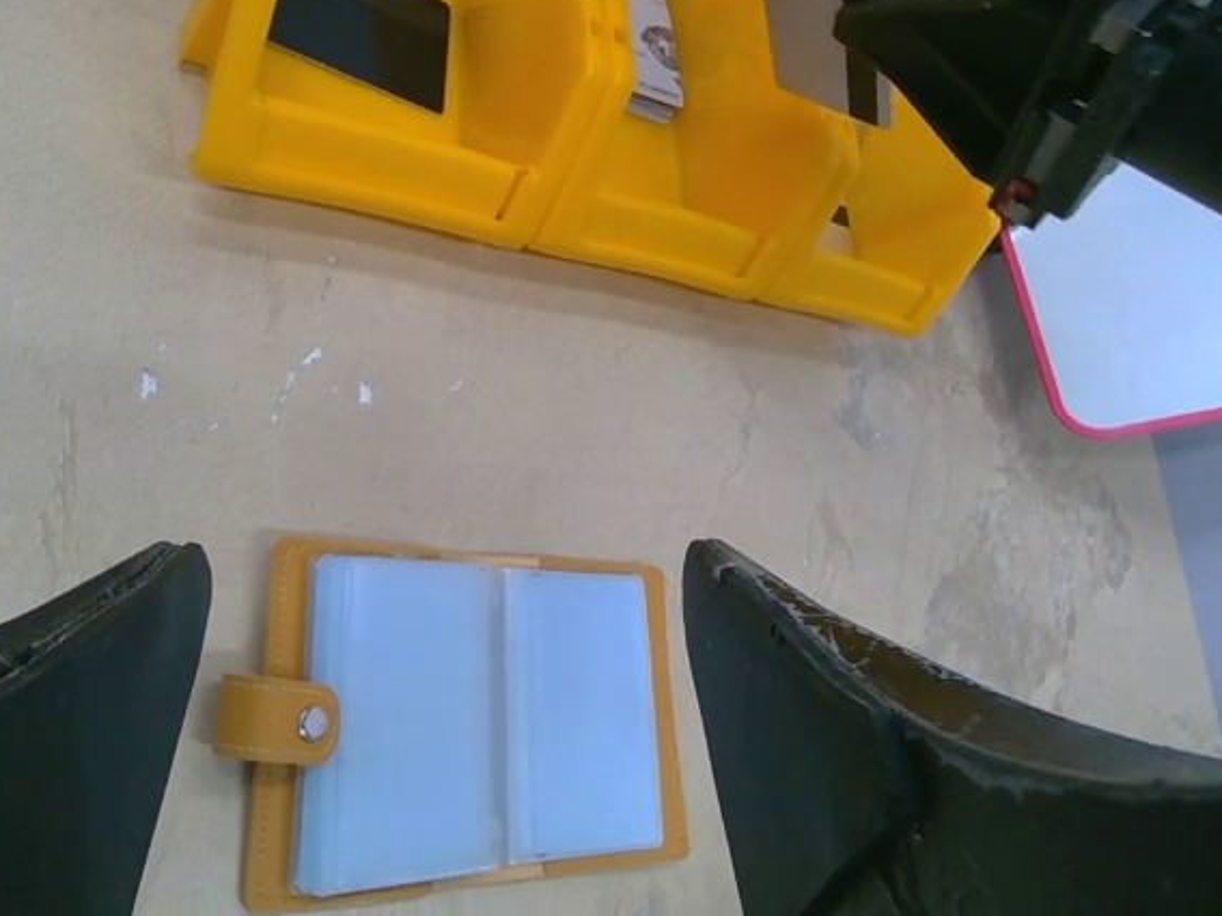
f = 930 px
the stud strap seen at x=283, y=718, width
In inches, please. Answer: Somewhere near 0.9 in.
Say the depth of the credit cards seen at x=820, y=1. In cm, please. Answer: The credit cards seen at x=820, y=1 sits about 31.5 cm away.
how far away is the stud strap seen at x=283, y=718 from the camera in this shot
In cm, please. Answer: That's 24.8 cm.
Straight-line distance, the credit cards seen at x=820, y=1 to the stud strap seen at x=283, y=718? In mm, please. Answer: Roughly 287 mm in a straight line.
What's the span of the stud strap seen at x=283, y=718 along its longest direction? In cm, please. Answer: My estimate is 3.3 cm.
